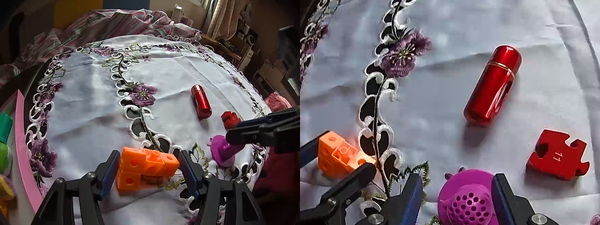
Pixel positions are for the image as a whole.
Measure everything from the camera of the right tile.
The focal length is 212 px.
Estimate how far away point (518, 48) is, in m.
0.19
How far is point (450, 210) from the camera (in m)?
0.12
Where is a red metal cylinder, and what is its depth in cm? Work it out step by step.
Location: (493, 86)
Edges: (479, 79), (508, 93)
Size in pixels = sqrt((508 - 479)^2 + (93 - 79)^2) = 32 px
True size: about 2.6 cm
Distance = focal length * true size / size in pixels = 212 * 2.6 / 32 = 17.2 cm
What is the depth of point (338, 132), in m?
0.21
